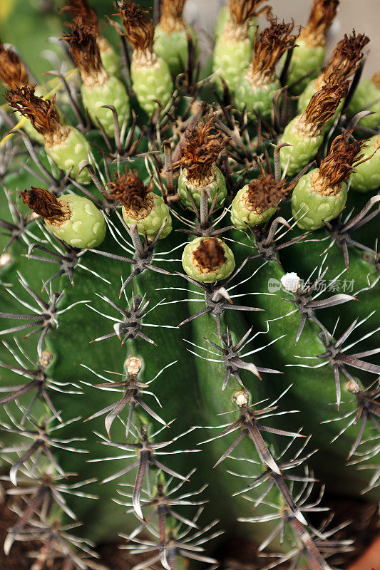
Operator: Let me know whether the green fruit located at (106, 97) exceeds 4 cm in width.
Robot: no
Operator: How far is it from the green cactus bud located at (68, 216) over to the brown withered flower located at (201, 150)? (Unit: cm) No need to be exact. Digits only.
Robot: 8
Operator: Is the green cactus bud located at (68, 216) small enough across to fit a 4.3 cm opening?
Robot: yes
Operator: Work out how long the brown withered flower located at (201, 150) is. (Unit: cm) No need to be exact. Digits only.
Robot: 3
